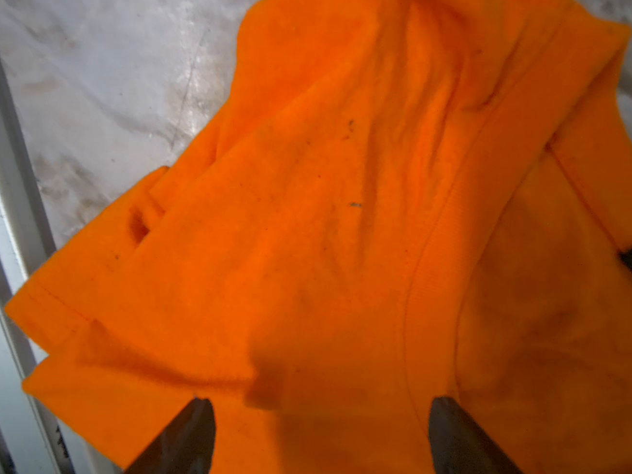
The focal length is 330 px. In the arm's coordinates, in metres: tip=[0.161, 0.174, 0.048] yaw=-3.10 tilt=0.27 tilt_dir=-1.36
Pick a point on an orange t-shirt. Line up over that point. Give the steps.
Orange t-shirt: at (366, 256)
Going straight down, the gripper lands at: (328, 358)
Offset right in the picture ≈ 0.014 m
Offset up in the picture ≈ 0.037 m
Picture right, in the arm's axes = (cos(yaw), sin(yaw)) = (cos(-3.10), sin(-3.10)) = (-0.999, -0.042)
Picture up, in the arm's axes = (-sin(yaw), cos(yaw)) = (0.042, -0.999)
Move = offset right · picture right + offset up · picture up = 0.014 · (-0.999, -0.042) + 0.037 · (0.042, -0.999) = (-0.012, -0.038) m
New position = tip + move = (0.161, 0.174) + (-0.012, -0.038) = (0.149, 0.136) m
Distance to move = √((-0.012)² + (-0.038)²) = 0.040 m
Already lined up (within 0.02 m)? 0.040 ≥ 0.02, so no
